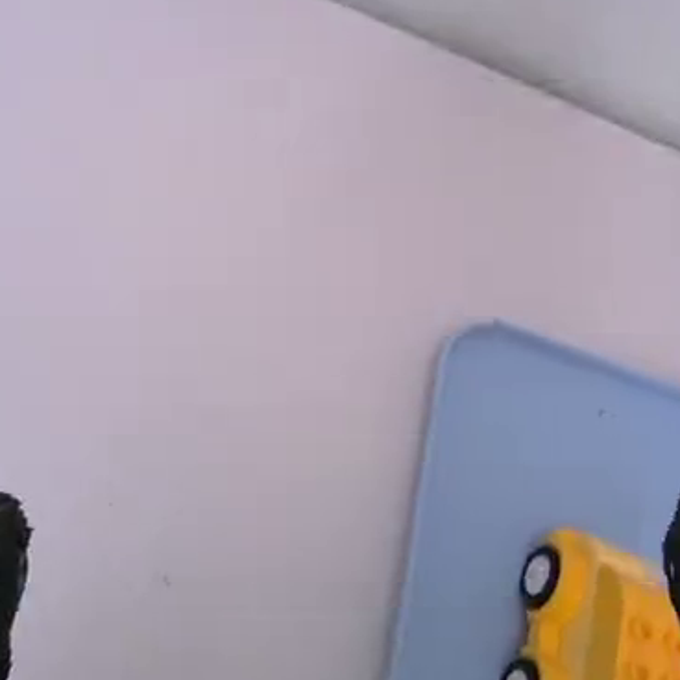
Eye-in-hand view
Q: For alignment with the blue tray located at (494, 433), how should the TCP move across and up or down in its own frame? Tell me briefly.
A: You'd move 72 mm to the right and 162 mm down.
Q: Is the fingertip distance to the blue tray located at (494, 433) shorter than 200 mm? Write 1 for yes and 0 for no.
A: 0
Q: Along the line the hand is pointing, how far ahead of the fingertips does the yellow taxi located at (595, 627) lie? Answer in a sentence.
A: Along where the gripper points, the separation between its tips and the yellow taxi located at (595, 627) is 126 mm.
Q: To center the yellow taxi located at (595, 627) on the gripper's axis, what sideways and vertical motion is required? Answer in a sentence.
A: It's 98 mm to the right and 183 mm down in the gripper's frame.
